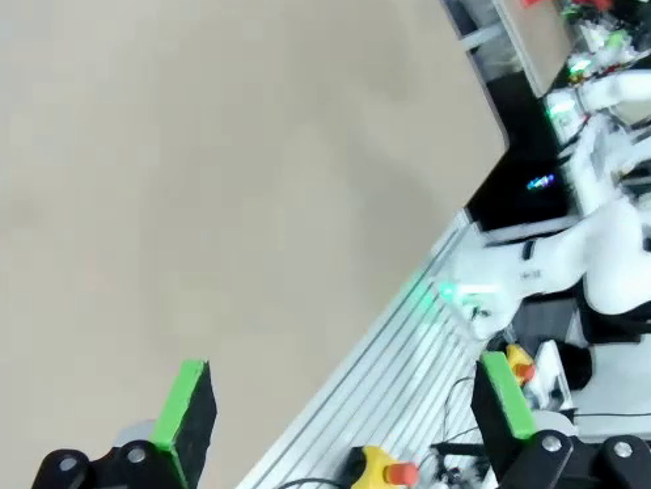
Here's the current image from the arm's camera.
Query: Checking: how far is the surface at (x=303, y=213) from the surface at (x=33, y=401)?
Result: ~34.5 centimeters
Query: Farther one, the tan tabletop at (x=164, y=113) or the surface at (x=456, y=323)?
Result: the surface at (x=456, y=323)
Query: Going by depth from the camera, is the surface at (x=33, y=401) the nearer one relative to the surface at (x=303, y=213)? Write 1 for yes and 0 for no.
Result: 1
